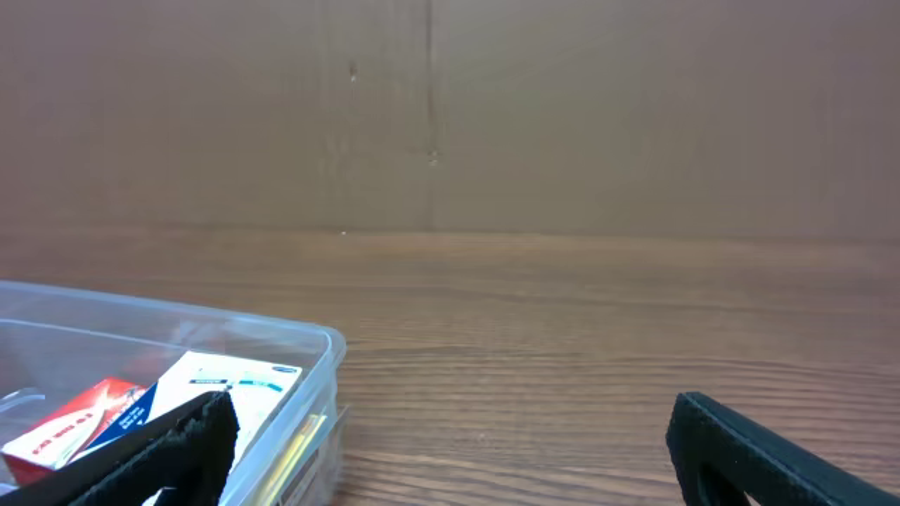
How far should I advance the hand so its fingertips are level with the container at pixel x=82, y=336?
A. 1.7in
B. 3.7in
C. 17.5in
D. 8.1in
D
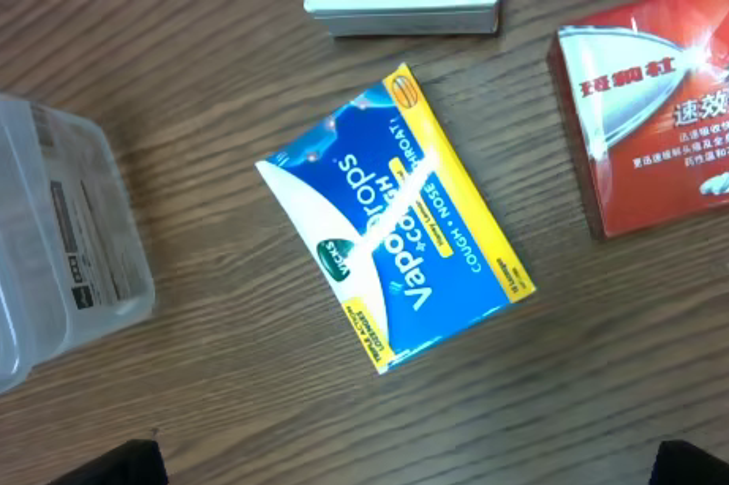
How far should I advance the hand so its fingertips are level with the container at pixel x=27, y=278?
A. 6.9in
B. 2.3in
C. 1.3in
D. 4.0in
D
